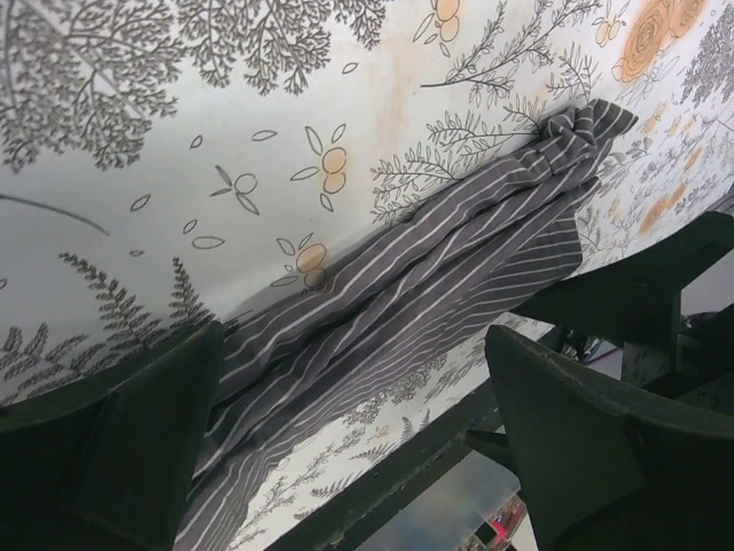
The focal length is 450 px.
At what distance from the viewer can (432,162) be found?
17.8 centimetres

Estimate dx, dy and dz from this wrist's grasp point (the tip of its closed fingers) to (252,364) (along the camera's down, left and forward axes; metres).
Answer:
(0.012, 0.036, 0.010)

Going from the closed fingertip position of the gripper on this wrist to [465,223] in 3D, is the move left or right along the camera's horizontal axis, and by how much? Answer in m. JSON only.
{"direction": "right", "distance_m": 0.048}

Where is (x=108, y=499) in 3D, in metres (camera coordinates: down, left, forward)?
(0.041, 0.046, 0.082)

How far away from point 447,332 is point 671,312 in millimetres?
117

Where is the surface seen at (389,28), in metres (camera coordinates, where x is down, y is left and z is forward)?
(-0.075, -0.009, 0.134)

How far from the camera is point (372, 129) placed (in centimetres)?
15.0

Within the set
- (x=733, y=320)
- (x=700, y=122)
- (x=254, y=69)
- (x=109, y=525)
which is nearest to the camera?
(x=109, y=525)

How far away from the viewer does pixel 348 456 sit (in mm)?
274

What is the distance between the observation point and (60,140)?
0.321 ft

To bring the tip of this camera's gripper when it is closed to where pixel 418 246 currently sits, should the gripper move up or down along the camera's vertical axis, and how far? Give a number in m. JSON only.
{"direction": "up", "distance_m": 0.032}

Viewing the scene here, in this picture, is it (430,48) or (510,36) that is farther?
(510,36)

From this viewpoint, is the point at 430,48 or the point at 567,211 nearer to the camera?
the point at 430,48

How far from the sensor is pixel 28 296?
11.1 cm

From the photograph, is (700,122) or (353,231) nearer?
(353,231)

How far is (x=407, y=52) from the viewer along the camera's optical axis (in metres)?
0.14

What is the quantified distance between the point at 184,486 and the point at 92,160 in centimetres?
8.5

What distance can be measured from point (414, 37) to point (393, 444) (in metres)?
0.25

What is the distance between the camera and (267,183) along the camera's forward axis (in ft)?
0.45

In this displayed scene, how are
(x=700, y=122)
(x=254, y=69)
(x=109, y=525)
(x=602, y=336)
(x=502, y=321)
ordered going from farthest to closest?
(x=700, y=122) → (x=502, y=321) → (x=602, y=336) → (x=254, y=69) → (x=109, y=525)

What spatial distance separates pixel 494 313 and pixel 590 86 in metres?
0.12

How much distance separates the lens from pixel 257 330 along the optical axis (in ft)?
0.52

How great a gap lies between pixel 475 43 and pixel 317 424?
16.4cm

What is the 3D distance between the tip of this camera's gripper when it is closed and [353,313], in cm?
3.0

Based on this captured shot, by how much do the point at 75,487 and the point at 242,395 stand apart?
0.304 ft

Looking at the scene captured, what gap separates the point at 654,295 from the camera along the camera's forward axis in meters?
0.23

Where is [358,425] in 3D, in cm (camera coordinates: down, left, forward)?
(8.4, 0.0, 26.0)
